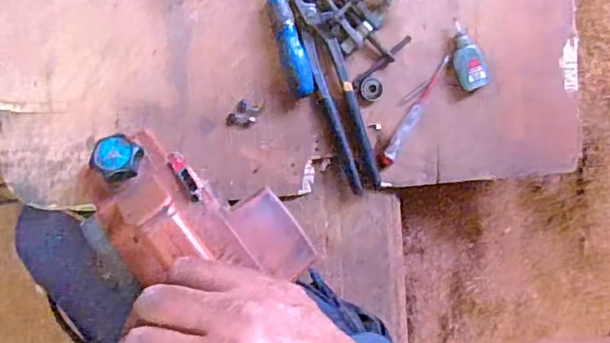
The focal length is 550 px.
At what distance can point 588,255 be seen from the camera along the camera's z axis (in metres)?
0.76

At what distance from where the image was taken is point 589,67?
70.2 centimetres

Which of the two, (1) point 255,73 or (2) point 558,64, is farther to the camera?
(2) point 558,64

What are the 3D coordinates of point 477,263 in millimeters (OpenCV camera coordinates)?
(236, 125, 752)

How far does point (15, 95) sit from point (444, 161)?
1.475 ft

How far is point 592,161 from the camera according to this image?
72.6 centimetres

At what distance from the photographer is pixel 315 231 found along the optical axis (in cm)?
60.7

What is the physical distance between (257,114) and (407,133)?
16.7cm

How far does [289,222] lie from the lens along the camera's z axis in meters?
0.45

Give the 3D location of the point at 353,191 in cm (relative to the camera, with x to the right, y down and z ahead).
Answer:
(5.3, 2.1, 60.3)

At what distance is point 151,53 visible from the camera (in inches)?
22.20

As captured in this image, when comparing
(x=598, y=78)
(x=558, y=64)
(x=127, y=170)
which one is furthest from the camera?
(x=598, y=78)

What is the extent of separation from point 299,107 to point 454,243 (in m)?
0.30

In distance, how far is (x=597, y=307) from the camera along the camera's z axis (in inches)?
31.31

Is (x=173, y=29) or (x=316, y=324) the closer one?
(x=316, y=324)

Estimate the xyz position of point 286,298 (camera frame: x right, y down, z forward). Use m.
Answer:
(-0.008, 0.059, 0.259)

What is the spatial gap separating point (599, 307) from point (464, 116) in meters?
0.39

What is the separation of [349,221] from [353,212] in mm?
11

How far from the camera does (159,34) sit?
56.3cm

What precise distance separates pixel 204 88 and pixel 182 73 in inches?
1.05

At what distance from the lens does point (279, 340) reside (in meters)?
0.24

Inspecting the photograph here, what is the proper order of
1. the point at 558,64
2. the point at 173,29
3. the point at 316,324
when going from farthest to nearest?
the point at 558,64, the point at 173,29, the point at 316,324

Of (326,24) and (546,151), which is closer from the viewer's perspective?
(326,24)
